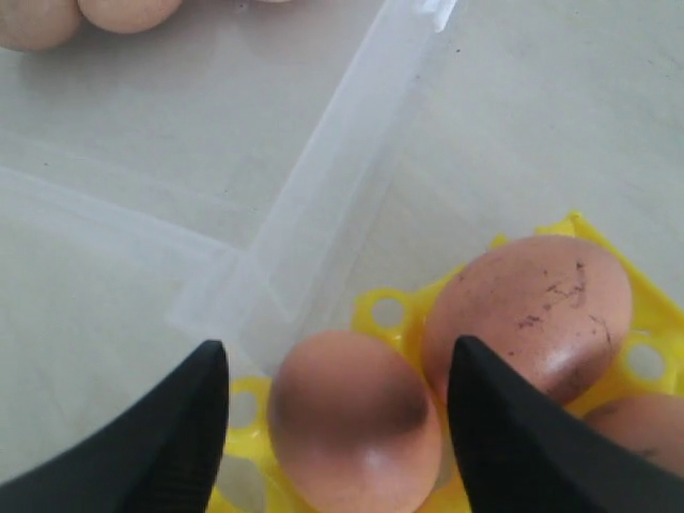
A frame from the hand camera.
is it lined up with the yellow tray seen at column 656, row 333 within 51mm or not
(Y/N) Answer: N
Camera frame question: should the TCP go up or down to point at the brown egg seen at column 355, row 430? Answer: Down
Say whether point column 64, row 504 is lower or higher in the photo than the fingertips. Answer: Lower
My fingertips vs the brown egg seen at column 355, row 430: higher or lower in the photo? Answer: Higher
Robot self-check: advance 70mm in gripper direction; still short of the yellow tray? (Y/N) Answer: N
